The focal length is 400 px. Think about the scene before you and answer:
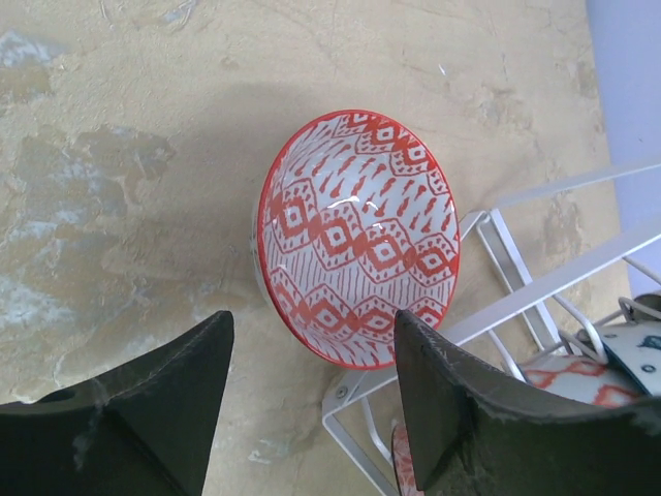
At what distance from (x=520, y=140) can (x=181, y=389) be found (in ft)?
1.199

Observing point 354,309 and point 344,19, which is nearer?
point 354,309

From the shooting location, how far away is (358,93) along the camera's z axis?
10.14 inches

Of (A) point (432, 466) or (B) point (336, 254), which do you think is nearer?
(A) point (432, 466)

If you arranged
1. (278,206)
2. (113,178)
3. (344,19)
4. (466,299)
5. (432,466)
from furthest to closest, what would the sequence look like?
(466,299)
(344,19)
(278,206)
(113,178)
(432,466)

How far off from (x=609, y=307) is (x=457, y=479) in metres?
0.479

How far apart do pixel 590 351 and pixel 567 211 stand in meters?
0.265

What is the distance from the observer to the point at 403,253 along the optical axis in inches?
9.22

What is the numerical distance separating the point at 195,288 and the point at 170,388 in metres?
0.108

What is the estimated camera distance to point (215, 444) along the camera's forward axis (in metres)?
0.194

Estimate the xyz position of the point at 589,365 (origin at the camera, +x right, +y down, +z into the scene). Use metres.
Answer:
(0.118, 0.053, 0.185)

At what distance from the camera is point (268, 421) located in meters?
0.210

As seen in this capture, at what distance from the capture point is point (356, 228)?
0.235 m

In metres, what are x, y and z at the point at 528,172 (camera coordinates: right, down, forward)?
(0.178, -0.074, 0.370)

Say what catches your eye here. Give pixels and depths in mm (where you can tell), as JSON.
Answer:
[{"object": "white wire dish rack", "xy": [537, 290]}, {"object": "red-patterned bowl", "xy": [356, 238], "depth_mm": 235}]

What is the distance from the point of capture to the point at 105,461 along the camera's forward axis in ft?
0.210

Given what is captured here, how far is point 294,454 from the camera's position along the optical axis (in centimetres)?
21.9

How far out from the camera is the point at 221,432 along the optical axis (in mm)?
196
